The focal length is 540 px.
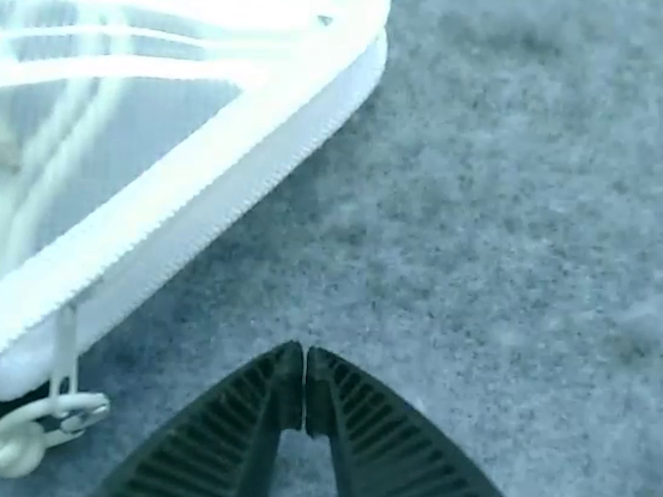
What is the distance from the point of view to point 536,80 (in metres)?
0.147

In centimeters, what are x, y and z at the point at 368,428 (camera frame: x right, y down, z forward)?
(0.7, 3.3, 9.8)

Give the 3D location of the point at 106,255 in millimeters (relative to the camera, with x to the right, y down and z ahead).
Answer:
(-43, 1, 105)

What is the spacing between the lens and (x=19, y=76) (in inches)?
5.38

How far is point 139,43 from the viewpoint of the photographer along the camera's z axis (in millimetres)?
140

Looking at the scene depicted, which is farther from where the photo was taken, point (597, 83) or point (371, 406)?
point (597, 83)

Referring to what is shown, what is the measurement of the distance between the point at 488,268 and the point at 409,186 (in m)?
0.030

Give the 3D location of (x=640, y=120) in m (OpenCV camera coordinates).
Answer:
(0.085, -0.035, 0.148)

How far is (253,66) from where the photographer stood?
5.46 inches

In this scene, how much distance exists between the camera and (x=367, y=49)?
0.120m

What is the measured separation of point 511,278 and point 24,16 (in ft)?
0.462

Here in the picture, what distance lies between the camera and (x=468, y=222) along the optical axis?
140mm

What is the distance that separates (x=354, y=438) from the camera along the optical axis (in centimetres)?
9.6

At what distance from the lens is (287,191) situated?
138 millimetres

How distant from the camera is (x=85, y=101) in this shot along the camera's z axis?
137mm

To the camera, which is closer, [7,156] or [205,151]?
[205,151]

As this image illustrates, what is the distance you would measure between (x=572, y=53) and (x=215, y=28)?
0.097 m

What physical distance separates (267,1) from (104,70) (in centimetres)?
4.5

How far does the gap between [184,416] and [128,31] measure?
9.8 centimetres

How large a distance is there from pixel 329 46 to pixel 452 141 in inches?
1.69

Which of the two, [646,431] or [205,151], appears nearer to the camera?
[205,151]
